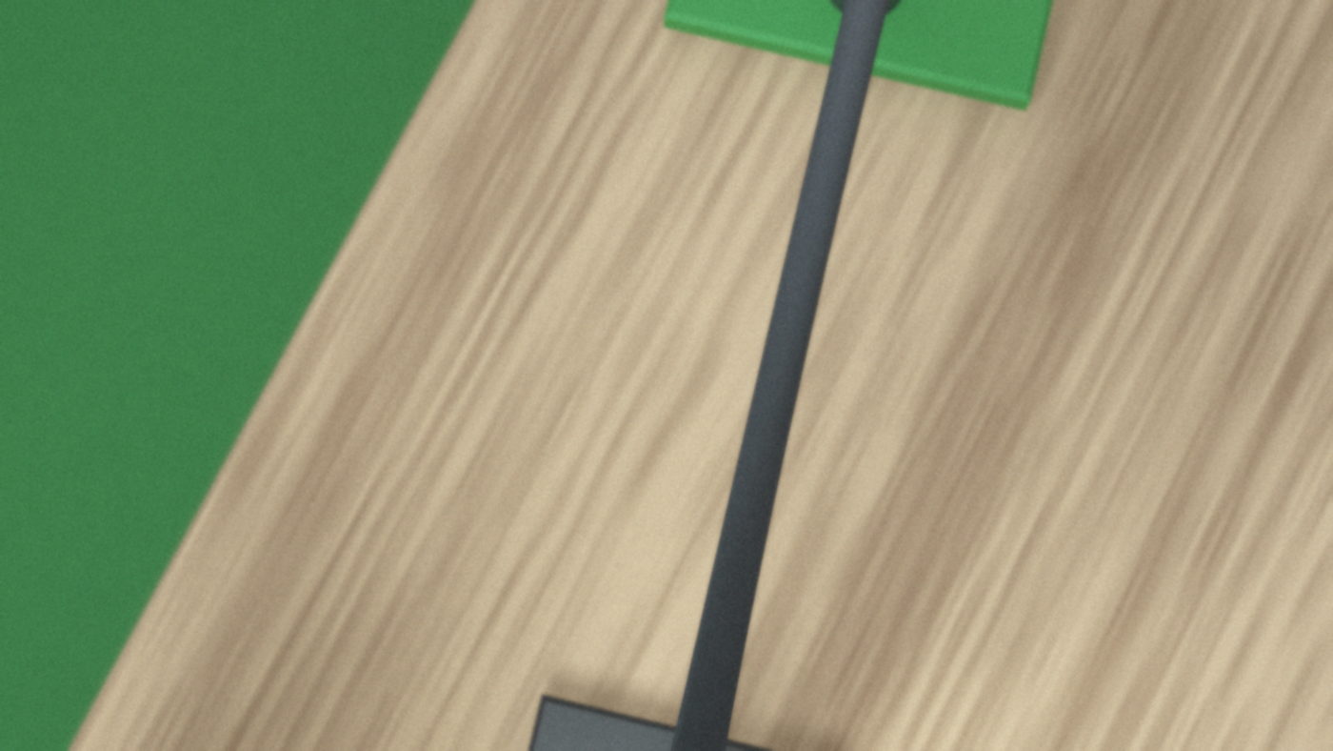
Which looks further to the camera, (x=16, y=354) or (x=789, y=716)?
(x=16, y=354)

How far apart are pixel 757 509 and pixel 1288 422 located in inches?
11.12

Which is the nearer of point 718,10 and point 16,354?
point 718,10

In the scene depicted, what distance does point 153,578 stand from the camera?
163.6 centimetres

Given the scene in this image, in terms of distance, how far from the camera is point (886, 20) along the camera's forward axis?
0.723 meters

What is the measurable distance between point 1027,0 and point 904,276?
0.318 feet

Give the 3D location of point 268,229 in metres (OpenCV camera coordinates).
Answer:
(-0.295, -0.109, 1.673)

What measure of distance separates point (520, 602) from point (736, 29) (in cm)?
19.6

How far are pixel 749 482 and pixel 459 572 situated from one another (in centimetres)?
22.6

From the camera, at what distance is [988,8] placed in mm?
723

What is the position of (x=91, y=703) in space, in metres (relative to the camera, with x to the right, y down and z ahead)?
(-0.414, 0.237, 1.623)

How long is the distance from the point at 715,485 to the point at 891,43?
0.152 meters

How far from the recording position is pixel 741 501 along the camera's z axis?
502mm

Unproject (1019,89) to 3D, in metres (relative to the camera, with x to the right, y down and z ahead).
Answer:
(0.113, -0.091, 0.719)

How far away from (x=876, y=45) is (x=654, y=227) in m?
0.187

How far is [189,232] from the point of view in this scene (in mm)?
1672

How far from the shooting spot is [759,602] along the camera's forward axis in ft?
2.334

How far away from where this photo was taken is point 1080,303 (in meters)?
0.725

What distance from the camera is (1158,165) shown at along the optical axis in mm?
731

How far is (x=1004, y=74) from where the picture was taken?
0.720 metres

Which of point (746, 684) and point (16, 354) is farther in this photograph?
point (16, 354)
